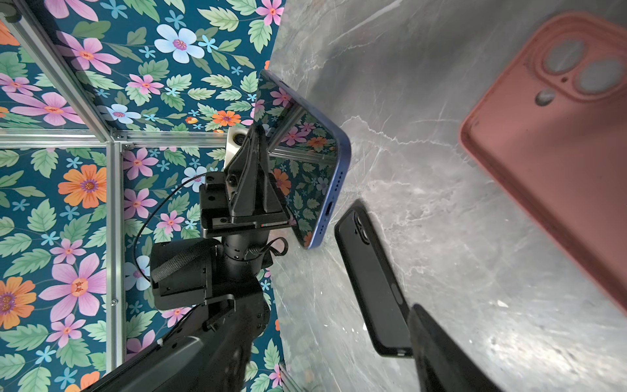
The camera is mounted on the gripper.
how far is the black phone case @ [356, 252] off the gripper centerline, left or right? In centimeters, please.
Seen from the wrist camera, the black phone case @ [356, 252] is offset from the fingertips by 4.0 cm to the right.
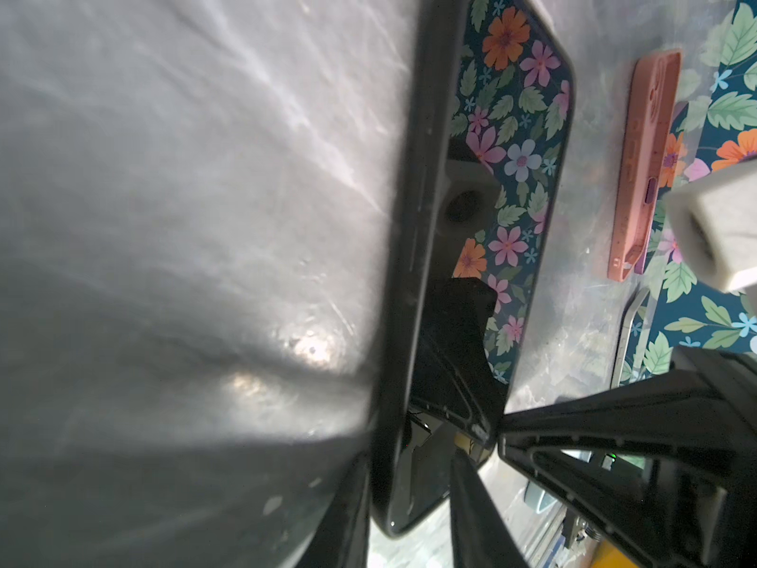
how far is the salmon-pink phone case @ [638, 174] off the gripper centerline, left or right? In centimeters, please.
Seen from the wrist camera, the salmon-pink phone case @ [638, 174] is offset from the fingertips by 17.3 cm to the right.
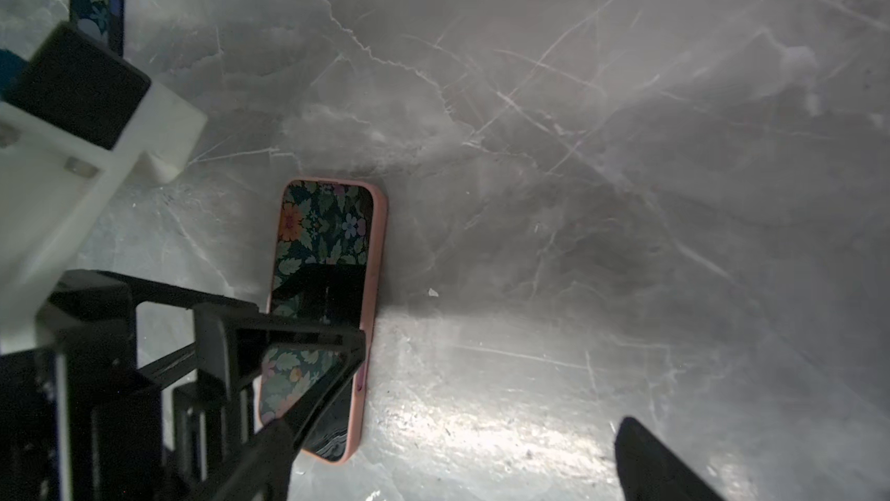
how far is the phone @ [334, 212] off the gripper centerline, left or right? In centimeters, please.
Seen from the wrist camera, the phone @ [334, 212] is offset from the fingertips by 6.4 cm to the left.
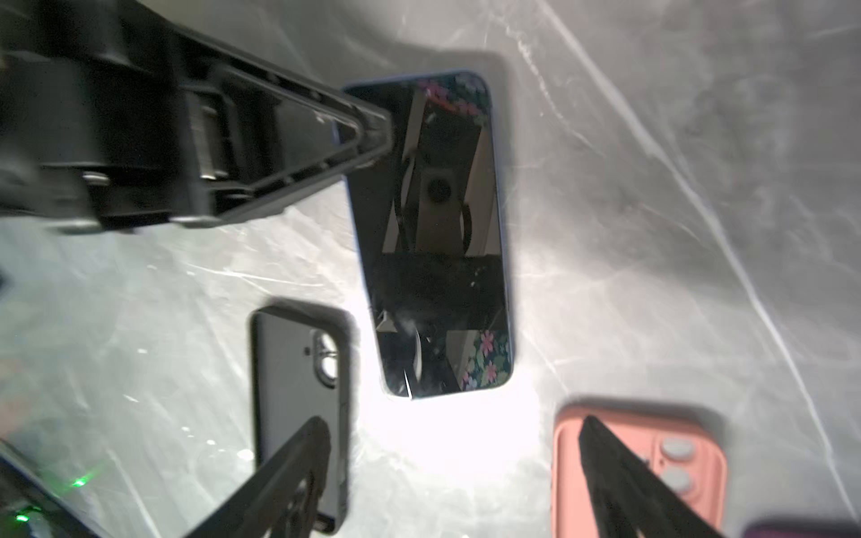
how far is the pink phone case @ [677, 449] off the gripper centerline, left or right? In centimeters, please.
Seen from the wrist camera, the pink phone case @ [677, 449] is offset from the fingertips by 11.7 cm to the right.
